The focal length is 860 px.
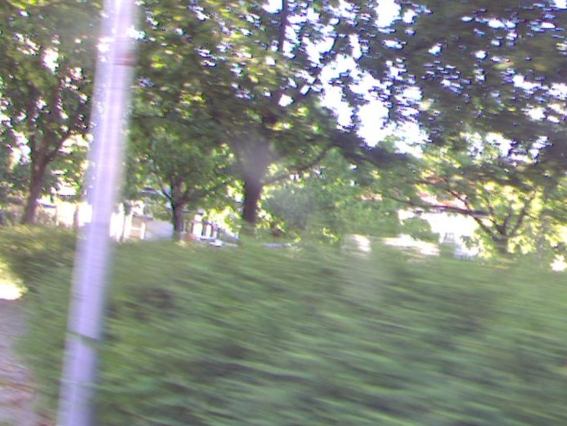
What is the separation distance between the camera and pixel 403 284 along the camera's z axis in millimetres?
4946

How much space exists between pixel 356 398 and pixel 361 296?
132 cm

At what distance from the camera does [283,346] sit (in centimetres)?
514

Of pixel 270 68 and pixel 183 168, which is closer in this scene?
pixel 270 68

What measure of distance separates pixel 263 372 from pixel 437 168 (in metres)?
23.8

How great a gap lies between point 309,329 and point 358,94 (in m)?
14.9

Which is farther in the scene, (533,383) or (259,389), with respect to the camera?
(259,389)

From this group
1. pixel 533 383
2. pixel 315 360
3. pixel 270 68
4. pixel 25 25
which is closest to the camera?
pixel 533 383

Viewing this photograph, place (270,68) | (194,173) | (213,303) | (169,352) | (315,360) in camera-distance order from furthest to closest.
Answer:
(194,173) > (270,68) > (213,303) > (169,352) > (315,360)

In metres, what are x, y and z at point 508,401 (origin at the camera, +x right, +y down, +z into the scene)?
(1.00, 0.81, 3.70)

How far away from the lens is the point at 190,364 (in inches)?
196

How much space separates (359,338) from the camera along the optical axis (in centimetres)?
423

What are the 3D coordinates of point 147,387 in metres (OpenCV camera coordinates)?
(-0.75, 0.94, 5.05)

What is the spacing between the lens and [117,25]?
209 inches

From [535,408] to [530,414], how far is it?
0.30 metres

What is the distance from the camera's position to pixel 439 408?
12.2 feet

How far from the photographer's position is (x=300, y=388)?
4.36 metres

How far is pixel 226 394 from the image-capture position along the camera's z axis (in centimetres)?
488

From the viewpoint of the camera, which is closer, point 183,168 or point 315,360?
point 315,360

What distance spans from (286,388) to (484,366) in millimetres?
1505

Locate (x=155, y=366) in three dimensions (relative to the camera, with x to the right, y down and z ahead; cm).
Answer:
(-72, 86, 522)

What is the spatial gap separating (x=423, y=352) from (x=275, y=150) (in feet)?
65.1

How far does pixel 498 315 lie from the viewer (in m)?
4.47
